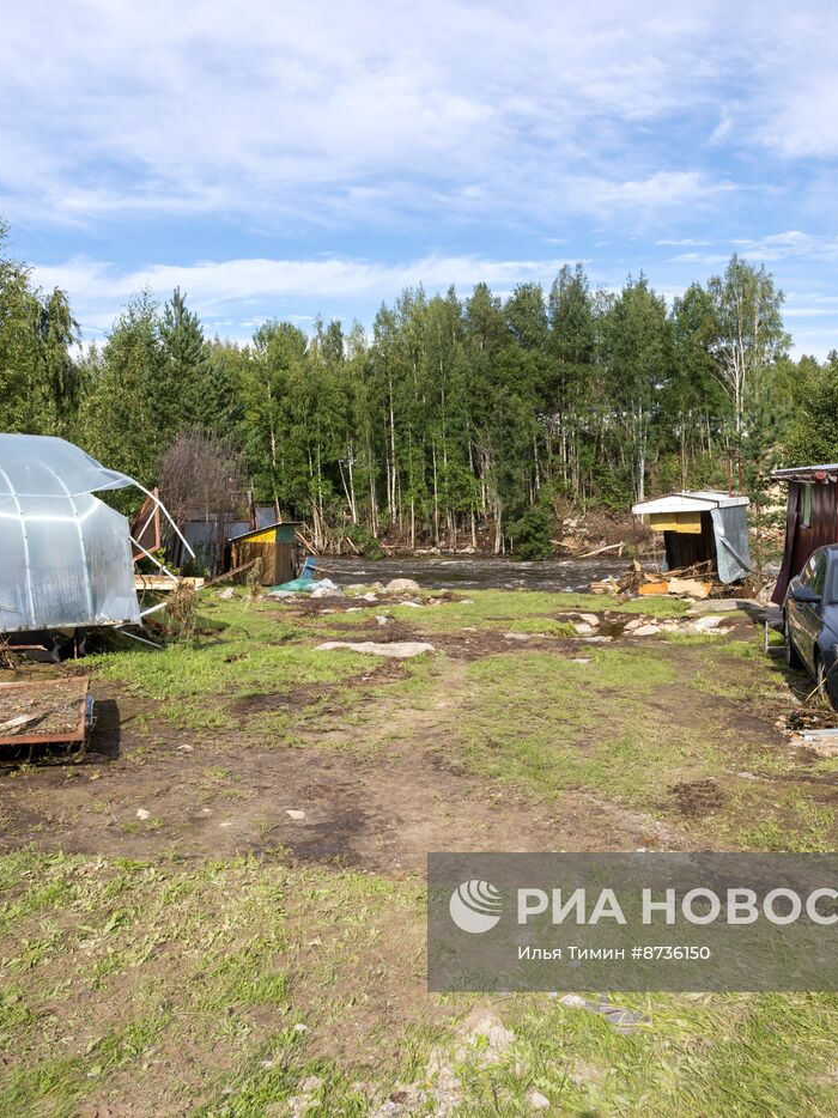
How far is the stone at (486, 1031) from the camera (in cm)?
361.1
